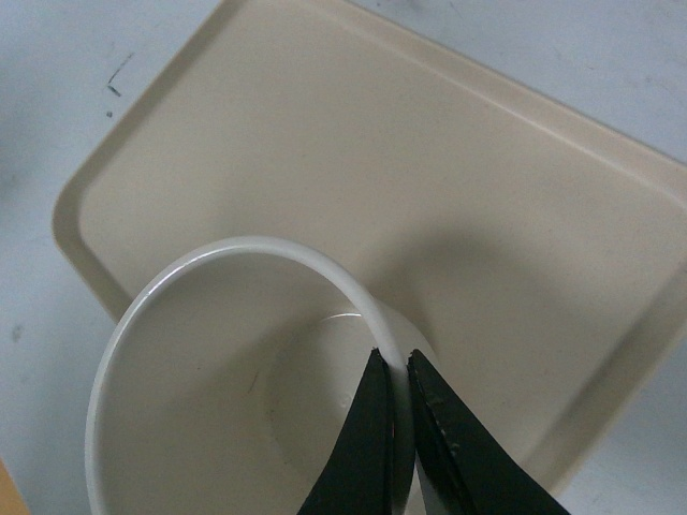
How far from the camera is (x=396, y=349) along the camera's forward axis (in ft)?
0.304

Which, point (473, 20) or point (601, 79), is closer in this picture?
point (601, 79)

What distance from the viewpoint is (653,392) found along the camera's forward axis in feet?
0.535

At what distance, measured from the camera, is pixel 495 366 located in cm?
17.9

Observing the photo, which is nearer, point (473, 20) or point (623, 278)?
point (623, 278)

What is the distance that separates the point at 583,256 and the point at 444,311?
0.063 m

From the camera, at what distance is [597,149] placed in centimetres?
18.8

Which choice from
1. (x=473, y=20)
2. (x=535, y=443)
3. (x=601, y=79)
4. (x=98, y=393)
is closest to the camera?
(x=98, y=393)

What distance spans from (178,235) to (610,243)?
218mm

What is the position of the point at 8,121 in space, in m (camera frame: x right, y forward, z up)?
(-0.257, 0.324, 0.108)

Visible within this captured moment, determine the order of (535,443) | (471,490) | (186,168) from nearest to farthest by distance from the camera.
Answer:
(471,490) < (535,443) < (186,168)

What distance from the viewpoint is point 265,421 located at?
17.2cm

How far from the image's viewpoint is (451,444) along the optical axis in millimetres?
71

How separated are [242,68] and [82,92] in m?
0.133

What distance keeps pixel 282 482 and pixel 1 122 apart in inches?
13.73

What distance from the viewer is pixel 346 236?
21.4 cm

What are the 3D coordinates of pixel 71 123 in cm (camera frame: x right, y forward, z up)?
(-19.5, 30.2, 9.9)

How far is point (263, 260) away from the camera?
111mm

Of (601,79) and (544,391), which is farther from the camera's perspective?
(601,79)

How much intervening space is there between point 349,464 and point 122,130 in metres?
0.274

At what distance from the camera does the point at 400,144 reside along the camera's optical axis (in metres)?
0.219

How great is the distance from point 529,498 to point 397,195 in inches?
6.53

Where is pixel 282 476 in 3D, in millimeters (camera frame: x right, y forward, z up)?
(-24, 162, -82)
